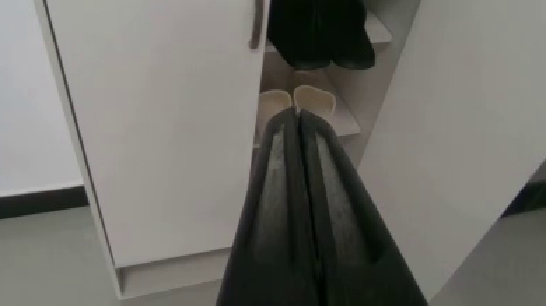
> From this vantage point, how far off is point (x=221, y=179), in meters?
Roughly 0.564 meters.
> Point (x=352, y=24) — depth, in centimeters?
Roughly 54.5 centimeters.
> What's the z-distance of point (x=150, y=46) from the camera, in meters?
Roughly 0.397 meters.
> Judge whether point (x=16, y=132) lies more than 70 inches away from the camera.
No.
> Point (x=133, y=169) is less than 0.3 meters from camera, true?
No.
